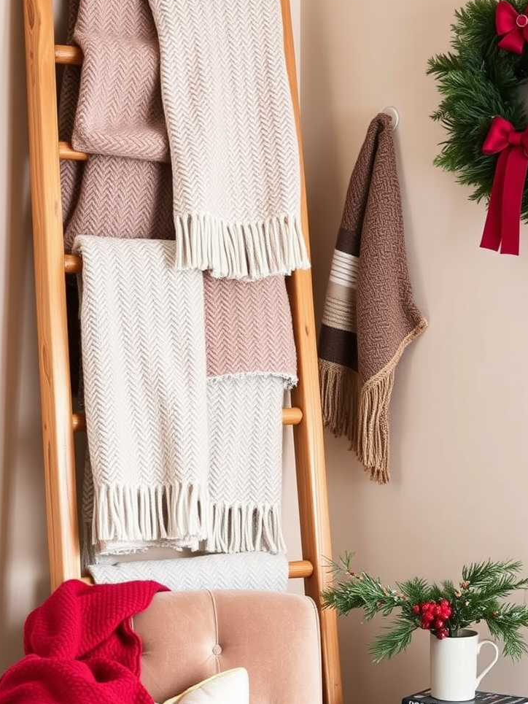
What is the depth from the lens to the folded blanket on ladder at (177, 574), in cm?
207.4
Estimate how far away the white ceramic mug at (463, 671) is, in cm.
182.2
